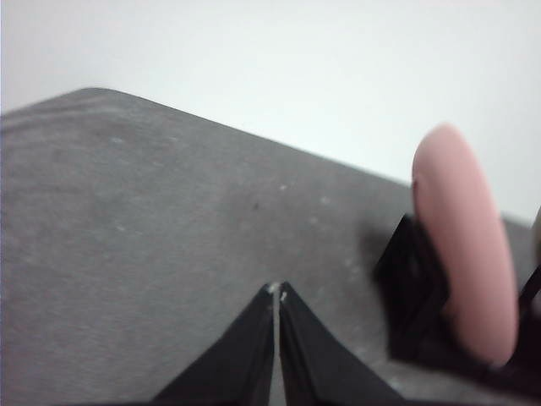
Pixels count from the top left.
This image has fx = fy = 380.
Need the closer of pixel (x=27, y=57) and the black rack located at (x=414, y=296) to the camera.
The black rack located at (x=414, y=296).
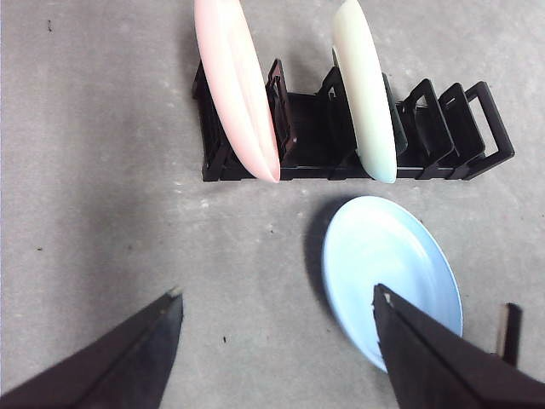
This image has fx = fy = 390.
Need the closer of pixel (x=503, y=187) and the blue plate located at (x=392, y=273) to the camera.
The blue plate located at (x=392, y=273).
